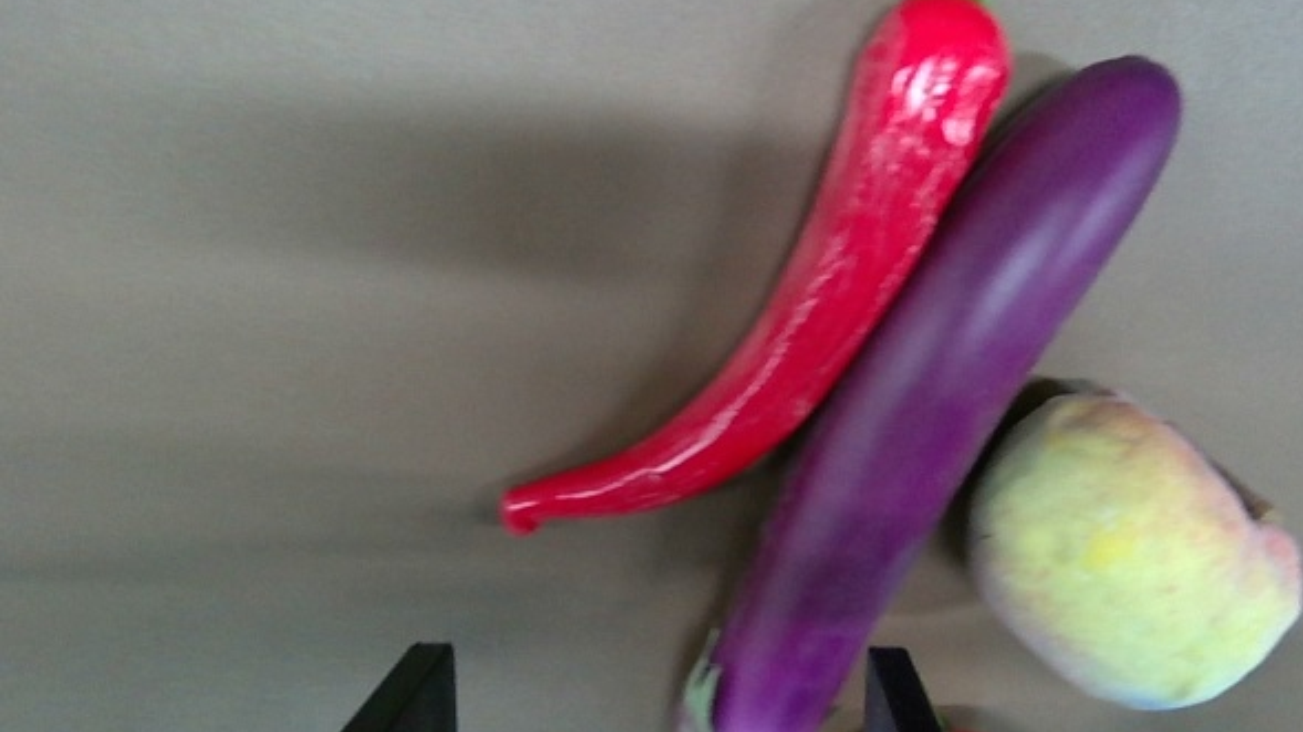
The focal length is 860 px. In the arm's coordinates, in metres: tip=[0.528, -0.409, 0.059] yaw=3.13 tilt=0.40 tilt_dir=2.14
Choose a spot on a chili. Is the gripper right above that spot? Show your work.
Chili: pixel (830, 301)
Spot straight below the gripper: (624, 526)
Error right in the image ~ 0.047 m
Error up in the image ~ 0.058 m
Image right, in the arm's axes = (cos(yaw), sin(yaw)) = (cos(3.13), sin(3.13)) = (-1.000, 0.012)
Image up, in the arm's axes = (-sin(yaw), cos(yaw)) = (-0.012, -1.000)
Move = error right * image right + error up * image up = 0.047 * (-1.000, 0.012) + 0.058 * (-0.012, -1.000) = (-0.048, -0.057) m
Goal = tip + move = (0.528, -0.409) + (-0.048, -0.057) = (0.480, -0.466) m
Length of the move = sqrt((-0.048)**2 + (-0.057)**2) = 0.075 m
Lined up (within 0.02 m)? 0.075 >= 0.02, so no
